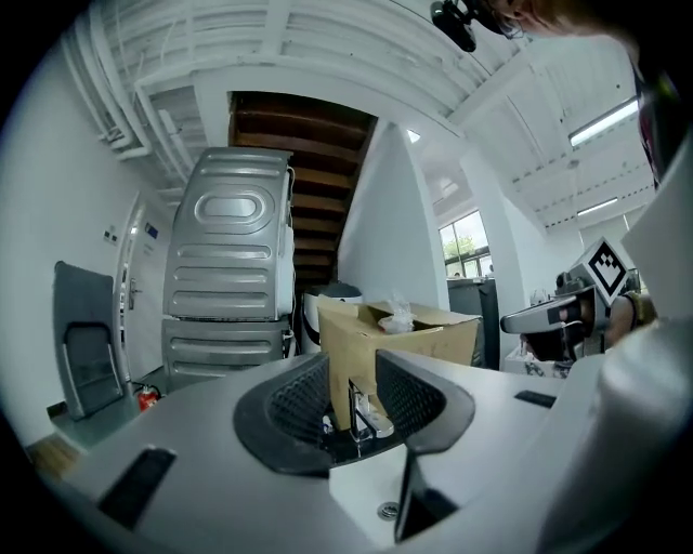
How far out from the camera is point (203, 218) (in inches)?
20.73

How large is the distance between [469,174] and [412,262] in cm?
136.3

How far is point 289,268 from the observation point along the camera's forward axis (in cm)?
75.9

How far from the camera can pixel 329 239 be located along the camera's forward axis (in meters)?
2.137

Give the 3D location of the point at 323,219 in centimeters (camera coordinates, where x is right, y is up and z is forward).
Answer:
(-30.3, 66.7, 189.7)

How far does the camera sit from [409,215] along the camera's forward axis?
107.1 centimetres

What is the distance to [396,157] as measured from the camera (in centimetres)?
117.9

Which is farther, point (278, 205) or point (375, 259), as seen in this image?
point (375, 259)

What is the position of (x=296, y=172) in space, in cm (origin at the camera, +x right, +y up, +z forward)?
(-50.8, 99.4, 140.2)

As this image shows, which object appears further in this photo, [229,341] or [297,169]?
[297,169]

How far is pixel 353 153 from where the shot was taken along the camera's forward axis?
55.99 inches

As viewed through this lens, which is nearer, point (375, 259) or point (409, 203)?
point (409, 203)

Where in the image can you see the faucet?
[363, 414]

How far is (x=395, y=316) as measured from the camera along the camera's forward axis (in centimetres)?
58.4

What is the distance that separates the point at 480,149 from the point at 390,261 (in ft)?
5.261

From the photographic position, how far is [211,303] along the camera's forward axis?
1.647 ft

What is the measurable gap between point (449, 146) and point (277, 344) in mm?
2159

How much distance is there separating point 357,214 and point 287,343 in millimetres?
1672
